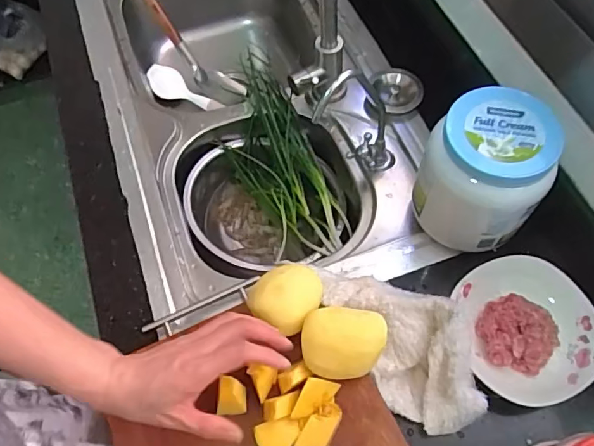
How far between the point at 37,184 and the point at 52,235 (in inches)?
7.65

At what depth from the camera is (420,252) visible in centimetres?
63.7

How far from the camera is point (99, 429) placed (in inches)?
19.33

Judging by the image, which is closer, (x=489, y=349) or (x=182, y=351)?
(x=182, y=351)

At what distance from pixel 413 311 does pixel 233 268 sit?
262 mm

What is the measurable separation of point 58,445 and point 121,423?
0.06 m

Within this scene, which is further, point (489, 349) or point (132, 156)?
point (132, 156)

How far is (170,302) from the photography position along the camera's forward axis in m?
0.60

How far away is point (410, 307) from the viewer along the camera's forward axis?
559 mm

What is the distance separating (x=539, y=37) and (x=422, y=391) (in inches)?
18.01

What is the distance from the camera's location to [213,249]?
2.304ft

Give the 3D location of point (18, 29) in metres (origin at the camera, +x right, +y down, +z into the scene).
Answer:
(-0.866, -0.602, 1.563)

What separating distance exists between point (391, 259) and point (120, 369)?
1.159 feet

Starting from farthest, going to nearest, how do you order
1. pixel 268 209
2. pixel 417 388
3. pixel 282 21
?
pixel 282 21 > pixel 268 209 > pixel 417 388

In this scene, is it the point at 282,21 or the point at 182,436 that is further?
the point at 282,21

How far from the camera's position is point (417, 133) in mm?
745

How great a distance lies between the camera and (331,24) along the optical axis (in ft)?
2.27

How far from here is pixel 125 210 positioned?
0.68 meters

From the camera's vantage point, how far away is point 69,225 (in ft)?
5.34

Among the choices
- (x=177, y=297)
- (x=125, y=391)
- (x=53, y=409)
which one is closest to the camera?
(x=125, y=391)

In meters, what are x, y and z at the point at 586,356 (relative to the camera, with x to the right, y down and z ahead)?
(0.324, 0.150, 0.545)

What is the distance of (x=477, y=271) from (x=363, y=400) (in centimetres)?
21.2

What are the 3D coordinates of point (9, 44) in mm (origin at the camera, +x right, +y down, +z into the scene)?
(-931, -578, 1629)
